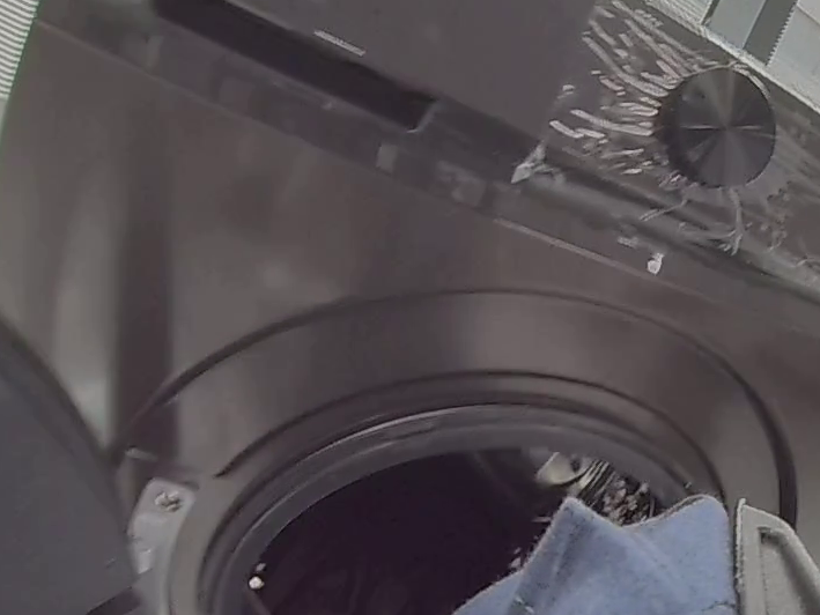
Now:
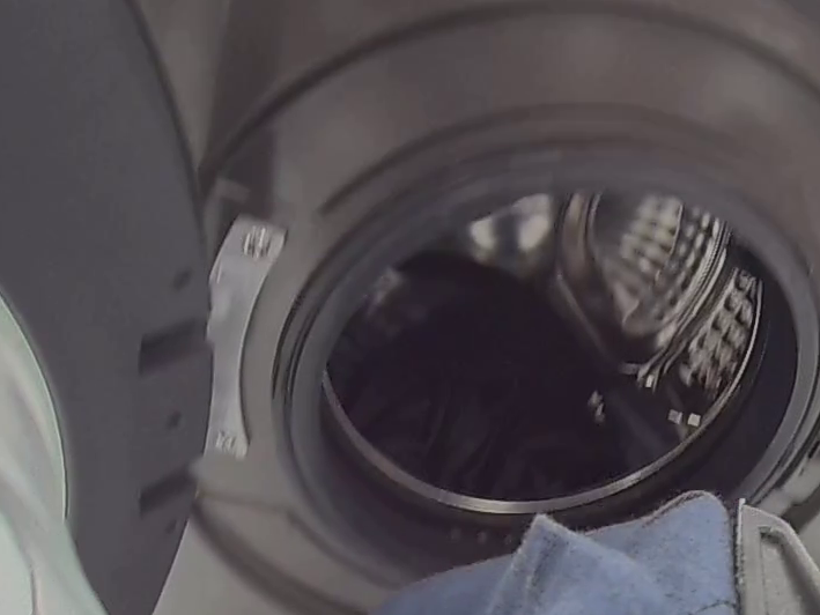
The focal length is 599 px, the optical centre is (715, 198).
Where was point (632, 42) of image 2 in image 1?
[494, 316]
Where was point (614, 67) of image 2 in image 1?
[480, 339]
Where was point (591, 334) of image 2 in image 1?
[506, 492]
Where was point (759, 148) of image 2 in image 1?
[628, 387]
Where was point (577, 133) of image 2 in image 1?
[451, 397]
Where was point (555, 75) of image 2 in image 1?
[425, 351]
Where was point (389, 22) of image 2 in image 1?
[265, 319]
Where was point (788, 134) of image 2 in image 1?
[655, 372]
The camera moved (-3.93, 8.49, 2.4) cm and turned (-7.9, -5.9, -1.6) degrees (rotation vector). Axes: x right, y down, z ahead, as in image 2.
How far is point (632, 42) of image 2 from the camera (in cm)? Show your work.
Match in image 1: (494, 316)
Lens distortion: too large to triangulate
Estimated depth ≈ 26.1 cm
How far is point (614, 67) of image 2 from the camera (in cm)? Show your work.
Match in image 1: (480, 339)
Lens distortion: too large to triangulate
Estimated depth ≈ 26.3 cm
